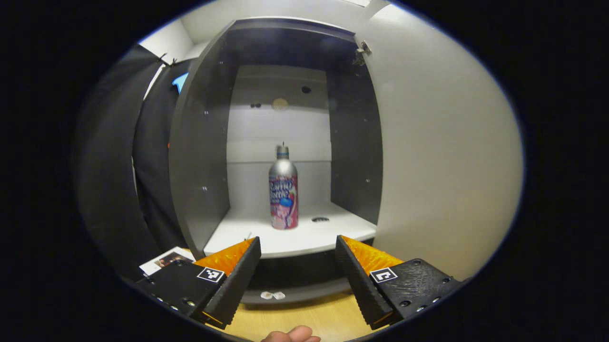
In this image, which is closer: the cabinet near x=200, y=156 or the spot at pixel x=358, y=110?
The cabinet near x=200, y=156.
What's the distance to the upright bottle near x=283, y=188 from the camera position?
28.9 cm.
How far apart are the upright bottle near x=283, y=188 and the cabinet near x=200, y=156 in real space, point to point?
17.5 cm.
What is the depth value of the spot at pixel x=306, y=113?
48.4 cm.
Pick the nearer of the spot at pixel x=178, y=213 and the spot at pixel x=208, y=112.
The spot at pixel x=178, y=213.
